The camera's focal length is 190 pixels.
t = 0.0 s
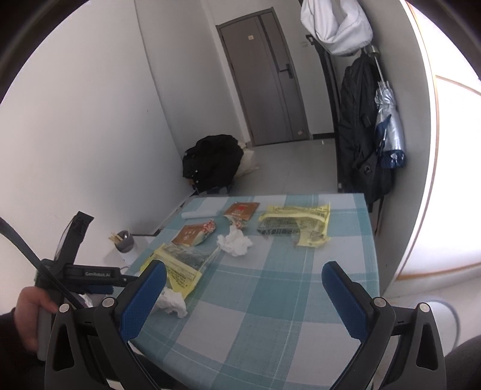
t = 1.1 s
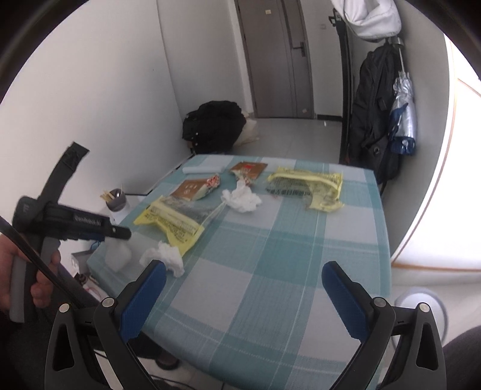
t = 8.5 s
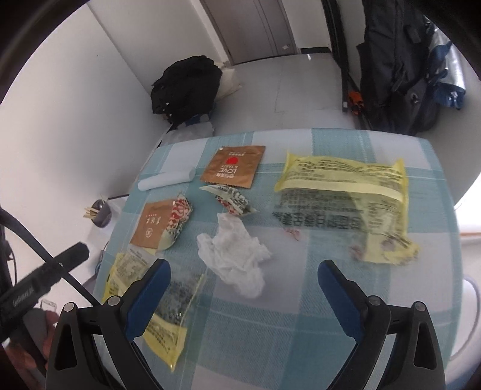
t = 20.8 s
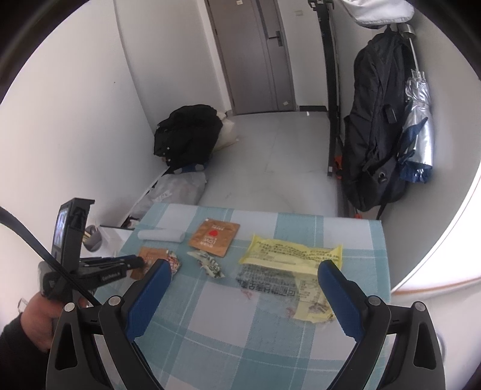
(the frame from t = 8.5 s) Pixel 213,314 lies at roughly 138 millimeters from the camera.
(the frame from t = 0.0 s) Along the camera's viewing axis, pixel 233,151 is 1322 millimeters out.
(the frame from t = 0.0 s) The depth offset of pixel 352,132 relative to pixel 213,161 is -788 millimeters.
